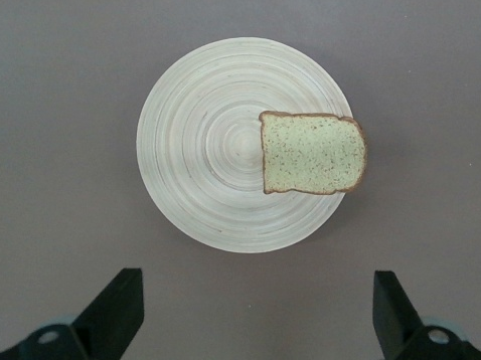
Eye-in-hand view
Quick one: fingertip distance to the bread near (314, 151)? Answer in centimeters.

36.3 cm

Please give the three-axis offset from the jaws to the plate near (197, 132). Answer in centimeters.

11.4 cm left, 2.6 cm up, 39.1 cm forward

